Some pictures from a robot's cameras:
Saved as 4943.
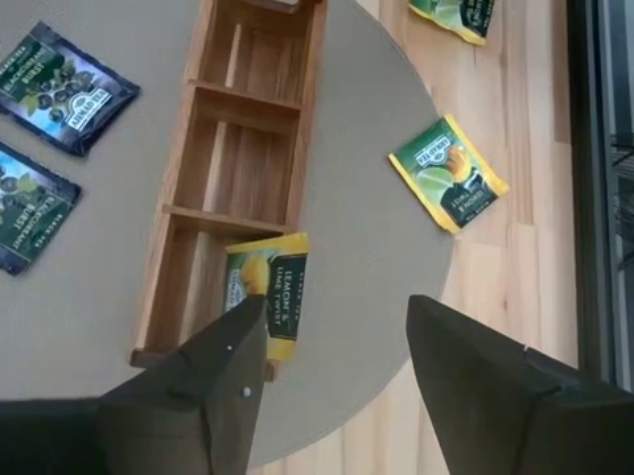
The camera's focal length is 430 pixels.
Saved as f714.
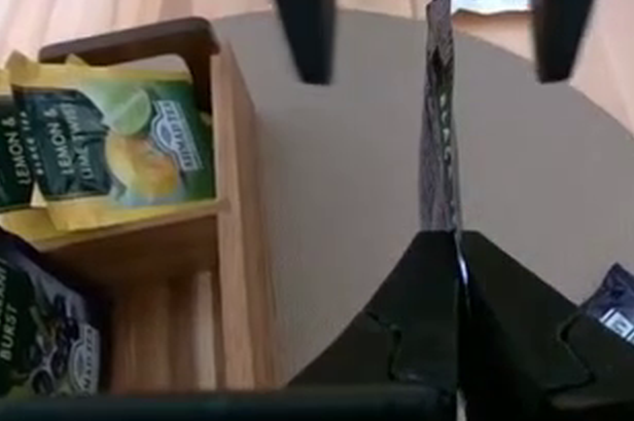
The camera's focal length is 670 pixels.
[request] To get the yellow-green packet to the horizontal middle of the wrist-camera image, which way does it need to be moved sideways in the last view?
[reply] Right
